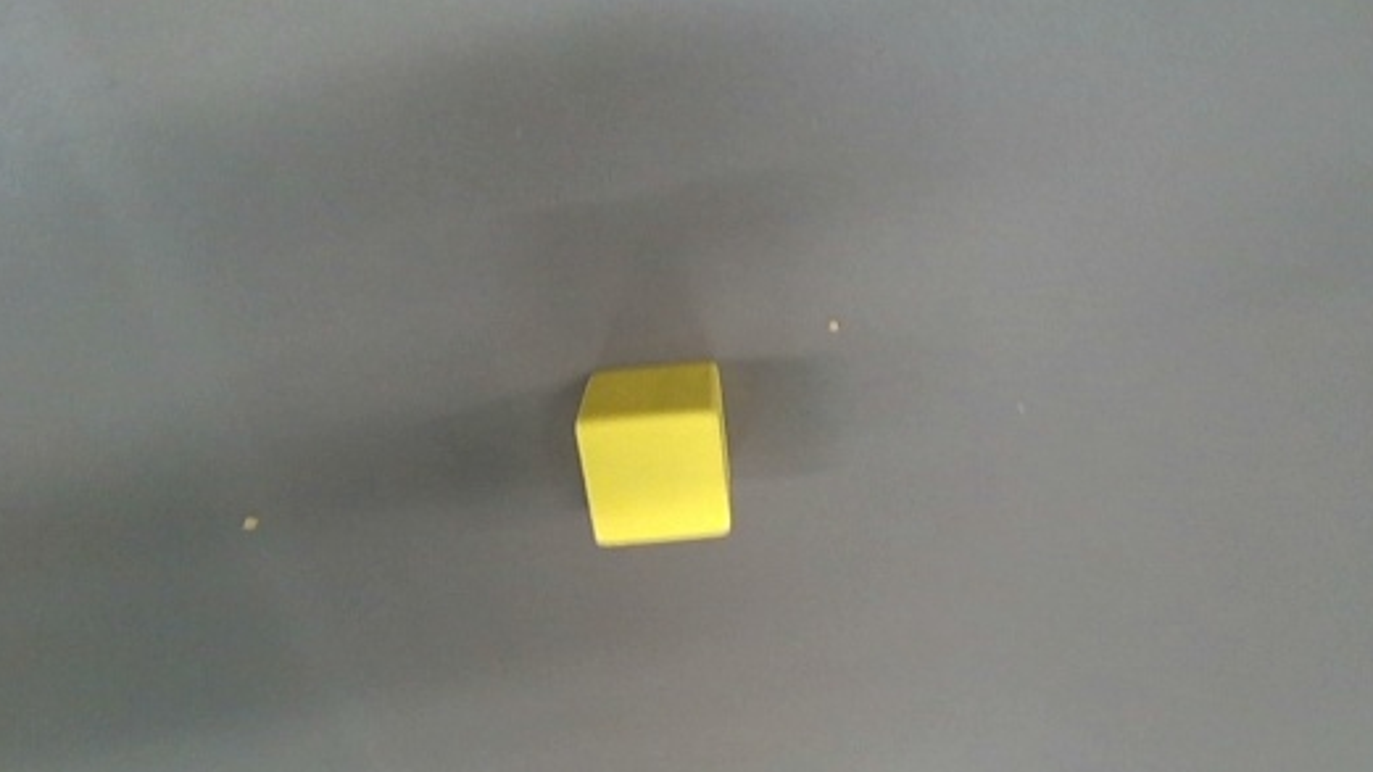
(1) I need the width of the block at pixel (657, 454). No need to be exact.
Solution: 5 centimeters
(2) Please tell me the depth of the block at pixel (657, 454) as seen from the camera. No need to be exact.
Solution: 36 centimeters
